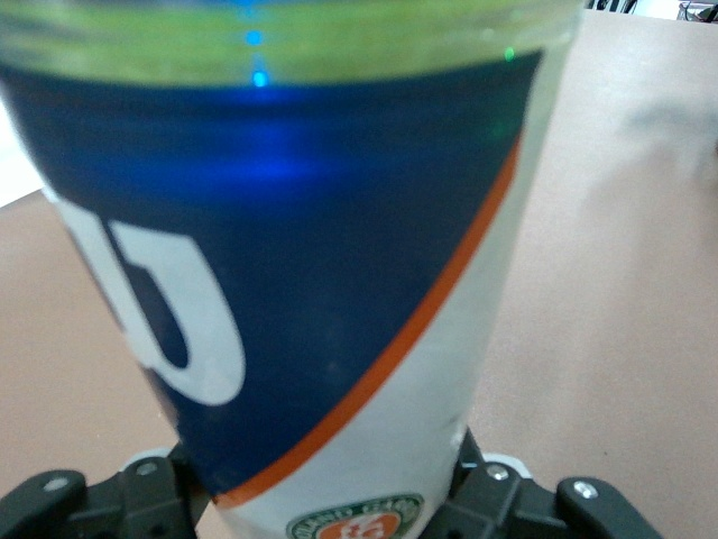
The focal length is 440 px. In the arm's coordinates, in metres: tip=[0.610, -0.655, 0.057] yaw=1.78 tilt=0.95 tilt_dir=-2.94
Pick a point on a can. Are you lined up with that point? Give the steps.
Can: at (313, 281)
Where the gripper would land, going straight down: (340, 501)
Error right in the image ≈ 0.003 m
Error up in the image ≈ -0.043 m (measured parallel to the ground, though from here the point appears above the landing spot)
Image right, in the arm's axes = (cos(yaw), sin(yaw)) = (cos(1.78), sin(1.78)) = (-0.208, 0.978)
Image up, in the arm's axes = (-sin(yaw), cos(yaw)) = (-0.978, -0.208)
Move = error right * image right + error up * image up = 0.003 * (-0.208, 0.978) + (-0.043) * (-0.978, -0.208) = (0.041, 0.012) m
Target = tip + move = (0.610, -0.655) + (0.041, 0.012) = (0.651, -0.643) m
Distance to move = sqrt(0.041^2 + 0.012^2) = 0.043 m
Lined up (within 0.02 m)? 0.043 >= 0.02, so no
